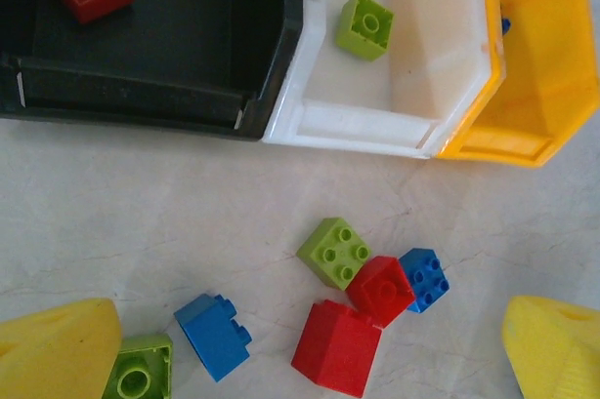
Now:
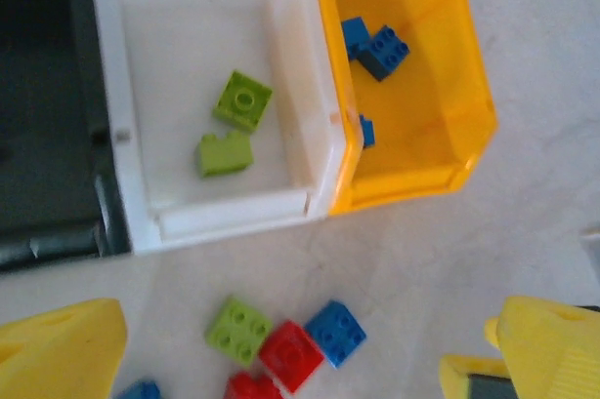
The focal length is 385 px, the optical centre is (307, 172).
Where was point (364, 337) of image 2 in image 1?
[447, 288]
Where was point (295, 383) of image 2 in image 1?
[387, 318]
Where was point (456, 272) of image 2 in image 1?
[519, 251]
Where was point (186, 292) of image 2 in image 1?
[286, 204]
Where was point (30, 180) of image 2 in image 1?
[158, 47]
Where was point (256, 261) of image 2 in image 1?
[353, 191]
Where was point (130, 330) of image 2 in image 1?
[228, 229]
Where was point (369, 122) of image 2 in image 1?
hidden
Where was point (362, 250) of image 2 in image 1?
[444, 206]
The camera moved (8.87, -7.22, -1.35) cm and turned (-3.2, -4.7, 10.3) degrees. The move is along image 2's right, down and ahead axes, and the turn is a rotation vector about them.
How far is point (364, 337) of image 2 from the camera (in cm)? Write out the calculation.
Same point in image 1: (447, 288)
Lens distortion: small
With the camera's turn undone = (447, 288) rotated by (3.2, 4.7, -10.3) degrees = (499, 239)
Disparity in x = 499 - 364 = 135 px
Pixels from centre = 499 - 307 = 192 px
Depth = (focal length × move right - pixels from centre × move ahead) / disparity = (385 × 8.87 - 192 × (-1.35)) / 135 = (3414.95 - (-259.2)) / 135 = 3674.15 / 135 = 27.2 cm
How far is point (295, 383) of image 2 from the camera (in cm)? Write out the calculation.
Same point in image 1: (387, 318)
Lens distortion: small
With the camera's turn undone = (387, 318) rotated by (3.2, 4.7, -10.3) degrees = (442, 278)
Disparity in x = 442 - 295 = 147 px
Pixels from centre = 442 - 307 = 135 px
Depth = (focal length × move right - pixels from centre × move ahead) / disparity = (385 × 8.87 - 135 × (-1.35)) / 147 = (3414.95 - (-182.25)) / 147 = 3597.2 / 147 = 24.5 cm
